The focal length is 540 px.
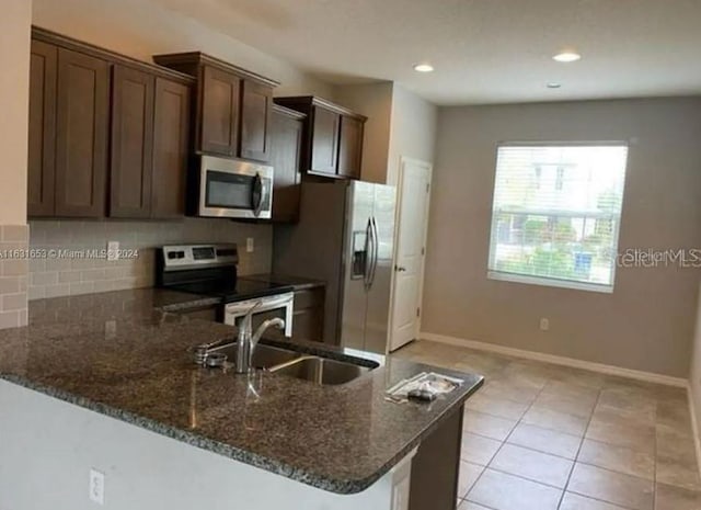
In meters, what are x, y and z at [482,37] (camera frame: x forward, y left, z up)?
(3.68, -0.91, 1.49)

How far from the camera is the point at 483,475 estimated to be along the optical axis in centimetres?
312

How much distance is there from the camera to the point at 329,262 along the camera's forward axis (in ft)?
14.5

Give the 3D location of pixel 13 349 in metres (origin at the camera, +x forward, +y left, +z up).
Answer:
(1.94, 1.22, -0.34)

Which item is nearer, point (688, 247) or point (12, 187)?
point (12, 187)

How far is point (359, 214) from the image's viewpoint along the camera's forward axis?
4.44m

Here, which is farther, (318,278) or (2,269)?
(318,278)

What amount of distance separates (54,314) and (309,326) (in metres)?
2.10

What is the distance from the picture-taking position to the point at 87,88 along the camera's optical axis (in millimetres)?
2771

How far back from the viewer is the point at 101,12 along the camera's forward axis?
3193mm

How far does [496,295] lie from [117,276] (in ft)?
13.3

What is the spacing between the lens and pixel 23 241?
2.22 m

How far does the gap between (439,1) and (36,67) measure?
7.08ft

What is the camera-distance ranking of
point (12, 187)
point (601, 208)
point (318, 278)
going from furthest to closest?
point (601, 208) > point (318, 278) > point (12, 187)

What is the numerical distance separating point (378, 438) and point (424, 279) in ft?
16.6

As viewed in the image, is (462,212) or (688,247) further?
(462,212)

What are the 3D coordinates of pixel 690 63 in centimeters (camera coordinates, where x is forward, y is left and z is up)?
(399, -253, 142)

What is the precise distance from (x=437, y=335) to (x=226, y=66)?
4014mm

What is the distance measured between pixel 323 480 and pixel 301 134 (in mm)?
3683

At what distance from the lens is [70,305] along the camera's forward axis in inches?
114

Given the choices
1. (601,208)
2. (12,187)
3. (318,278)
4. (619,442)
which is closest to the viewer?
(12,187)

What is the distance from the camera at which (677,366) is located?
515cm

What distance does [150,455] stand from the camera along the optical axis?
5.61ft
